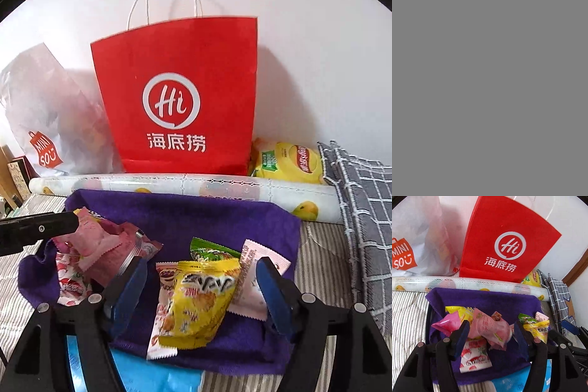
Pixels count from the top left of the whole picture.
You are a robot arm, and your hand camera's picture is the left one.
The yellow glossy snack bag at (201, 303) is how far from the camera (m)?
0.134 meters.
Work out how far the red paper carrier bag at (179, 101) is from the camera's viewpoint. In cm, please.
23.8 centimeters.
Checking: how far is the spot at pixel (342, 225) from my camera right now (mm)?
256 millimeters.
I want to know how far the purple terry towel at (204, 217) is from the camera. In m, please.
0.270 meters.
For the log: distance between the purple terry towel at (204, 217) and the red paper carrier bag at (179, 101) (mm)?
165 millimeters.
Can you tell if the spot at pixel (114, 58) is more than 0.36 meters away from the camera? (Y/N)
N.
